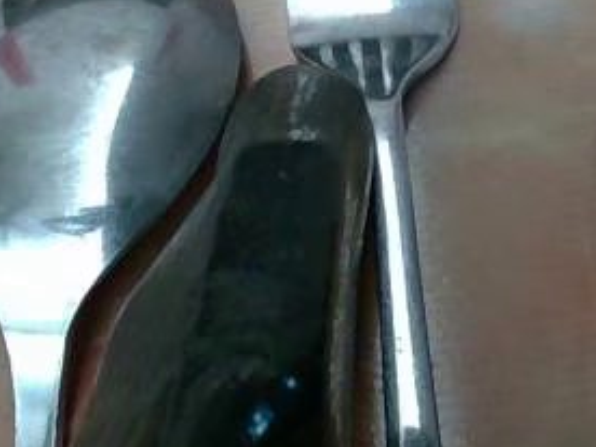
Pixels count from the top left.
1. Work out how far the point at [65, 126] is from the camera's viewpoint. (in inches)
4.2 inches
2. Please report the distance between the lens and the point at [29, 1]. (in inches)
4.6 inches
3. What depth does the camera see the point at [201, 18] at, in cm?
11.4 centimetres
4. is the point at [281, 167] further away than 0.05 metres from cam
yes
